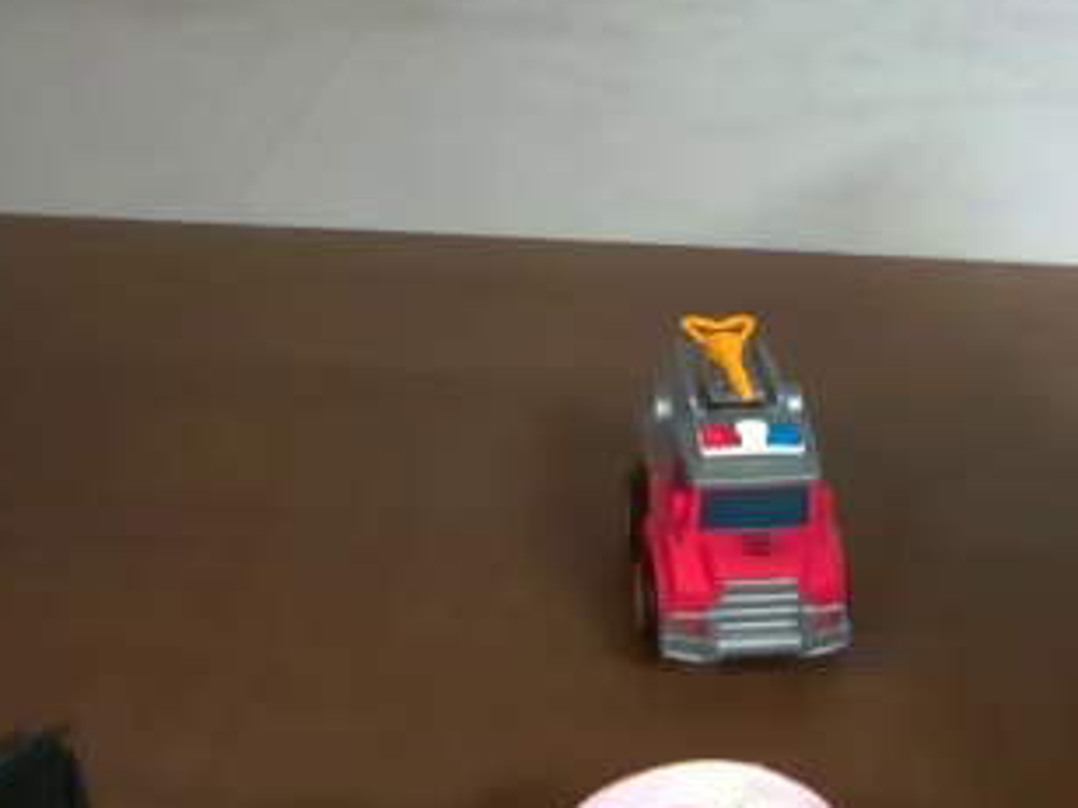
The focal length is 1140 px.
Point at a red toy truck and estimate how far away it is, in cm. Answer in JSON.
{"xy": [736, 533], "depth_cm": 33.5}
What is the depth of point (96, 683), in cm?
33.4
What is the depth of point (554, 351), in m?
0.52
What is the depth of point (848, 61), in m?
0.57
